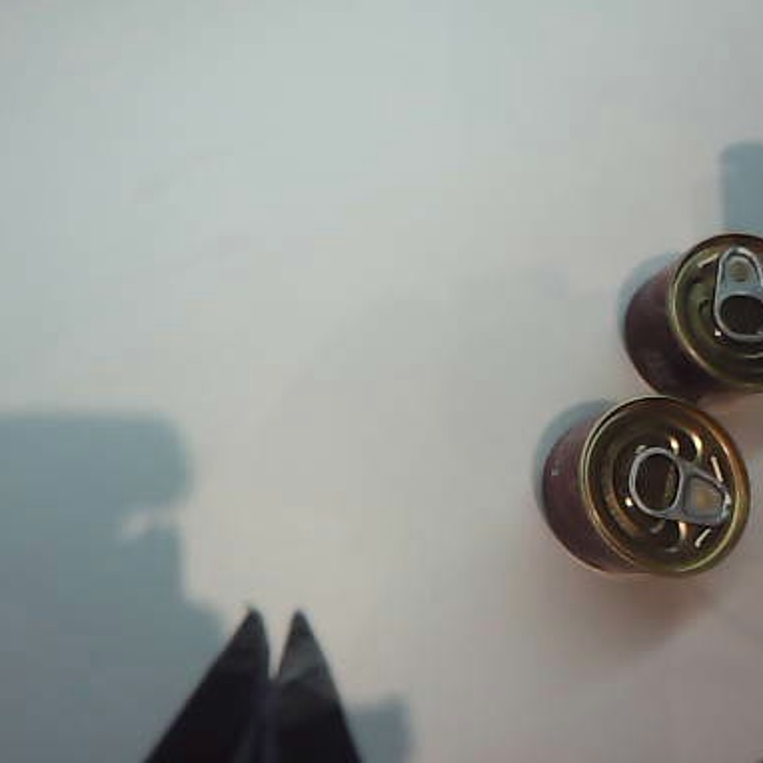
Under 130 millimetres from my fingertips to the can @ x=646, y=484?
No.

